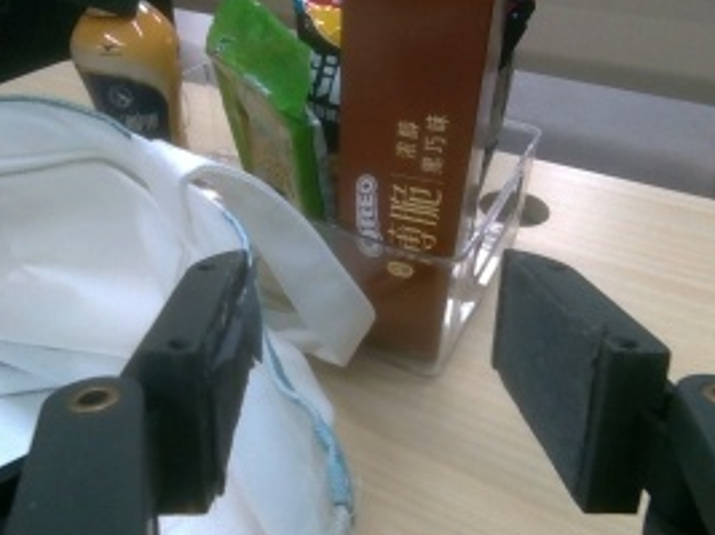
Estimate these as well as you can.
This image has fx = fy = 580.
<question>Tell me the distance from the camera to point (x=362, y=180). Answer in cm.</question>
<answer>~24.5 centimeters.</answer>
<question>How far is point (x=684, y=472) from point (x=137, y=263)? Answer in cm.</question>
<answer>~26.3 centimeters.</answer>
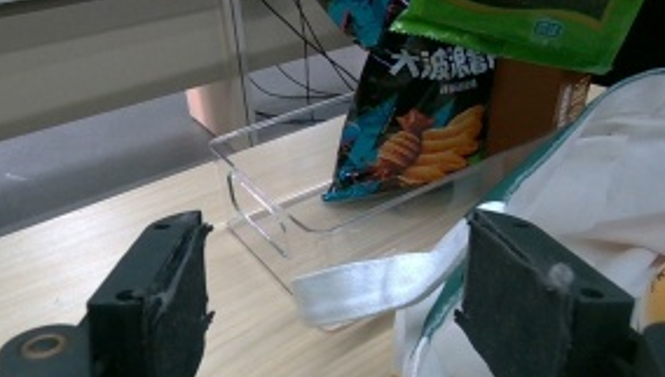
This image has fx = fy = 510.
<question>Tell me the distance from the camera to point (x=261, y=275). Answer in cm.</question>
<answer>~36.8 centimeters.</answer>
<question>How far is the blue chip bag near (x=399, y=83) from point (x=467, y=193)? Answer in cm.</question>
<answer>~11.2 centimeters.</answer>
